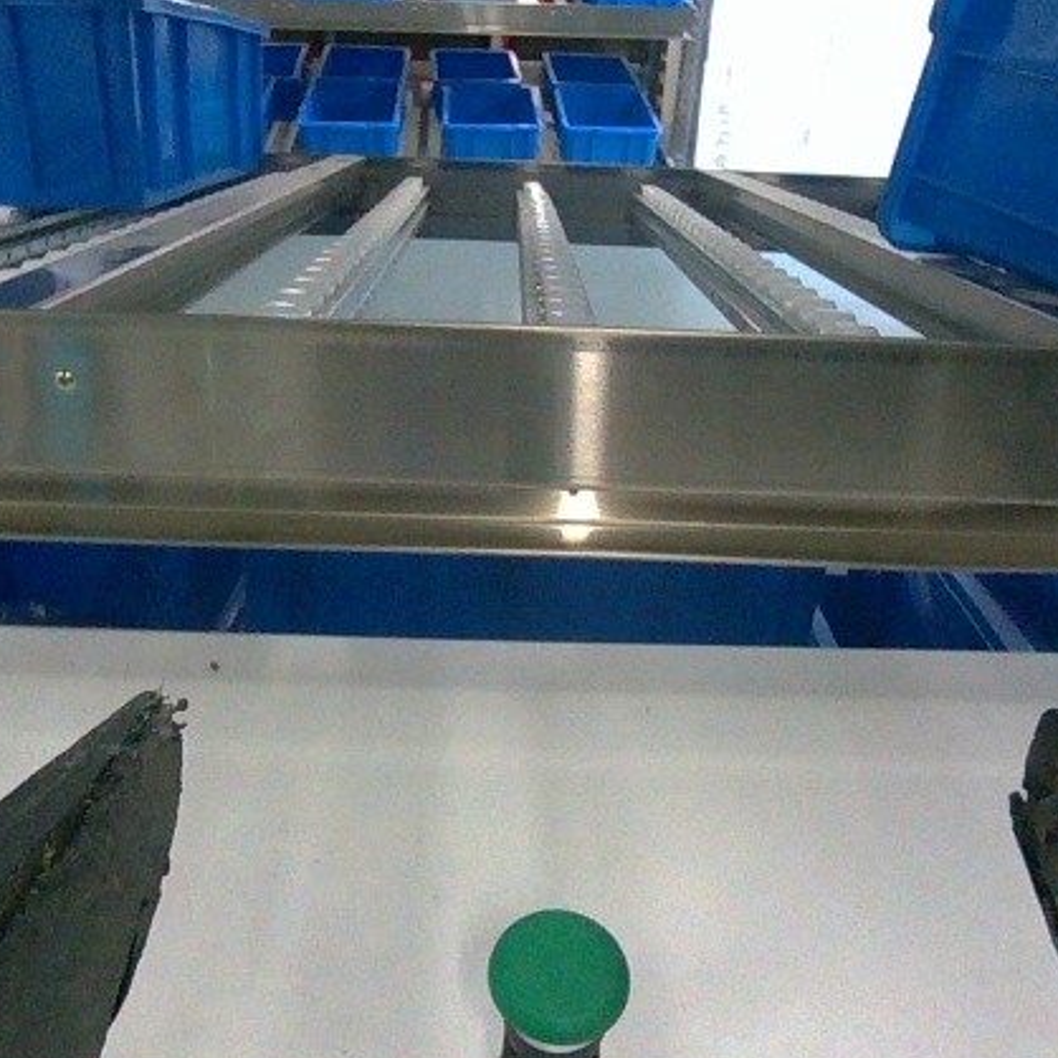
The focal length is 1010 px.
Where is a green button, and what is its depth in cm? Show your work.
Location: (560, 978)
Edges: (490, 980), (626, 1008)
Span in the image = sqrt((626 - 490)**2 + (1008 - 980)**2) = 139 px
Physical span ~ 3.6 cm
Distance from the camera = focal length * physical span / span in the image = 1010 * 3.6 / 139 = 26.2 cm
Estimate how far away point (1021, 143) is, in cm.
53.3
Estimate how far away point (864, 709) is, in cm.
47.9
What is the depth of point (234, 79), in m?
1.084
